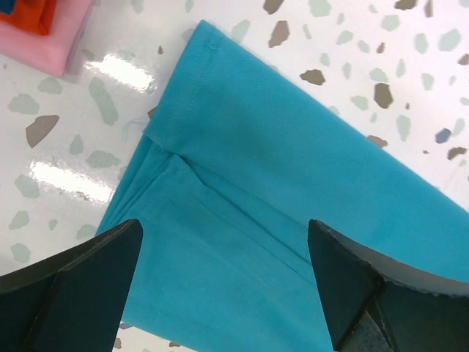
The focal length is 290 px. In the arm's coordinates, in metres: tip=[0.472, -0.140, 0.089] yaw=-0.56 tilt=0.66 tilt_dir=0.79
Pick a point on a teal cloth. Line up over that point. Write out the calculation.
Teal cloth: at (242, 159)
Where the gripper would land: (211, 192)
Error right in the image ≈ 0.023 m
Error up in the image ≈ 0.025 m
Image right, in the arm's axes = (cos(yaw), sin(yaw)) = (cos(-0.56), sin(-0.56)) = (0.847, -0.531)
Image up, in the arm's axes = (-sin(yaw), cos(yaw)) = (0.531, 0.847)
Move = error right × image right + error up × image up = 0.023 × (0.847, -0.531) + 0.025 × (0.531, 0.847) = (0.033, 0.009) m
Goal = tip + move = (0.472, -0.140) + (0.033, 0.009) = (0.505, -0.131) m
Distance to move = √(0.033² + 0.009²) = 0.034 m
Lined up already (within 0.02 m)? 0.034 ≥ 0.02, so no
